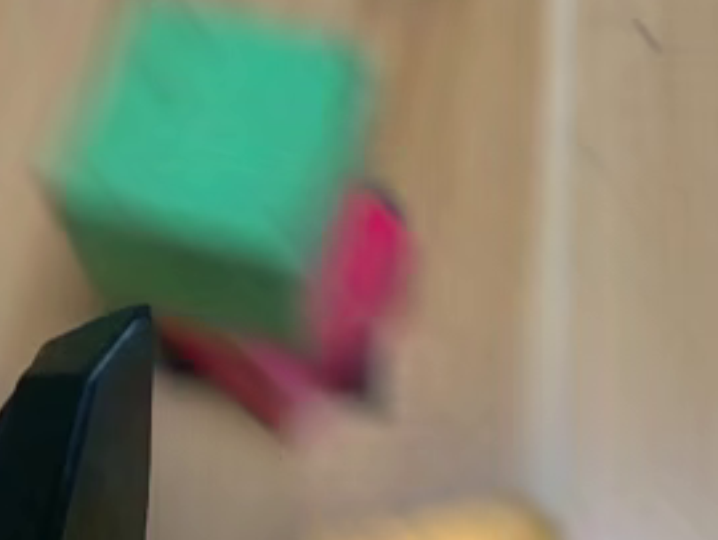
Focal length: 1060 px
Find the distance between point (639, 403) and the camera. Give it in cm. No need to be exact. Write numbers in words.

twenty-two centimetres

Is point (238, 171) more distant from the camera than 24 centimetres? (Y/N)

N

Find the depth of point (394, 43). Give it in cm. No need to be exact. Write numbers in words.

twenty-six centimetres

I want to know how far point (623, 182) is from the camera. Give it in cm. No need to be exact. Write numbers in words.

twenty-five centimetres

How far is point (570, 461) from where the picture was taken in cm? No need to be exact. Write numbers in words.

twenty-two centimetres

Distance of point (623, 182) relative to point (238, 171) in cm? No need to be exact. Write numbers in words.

twelve centimetres

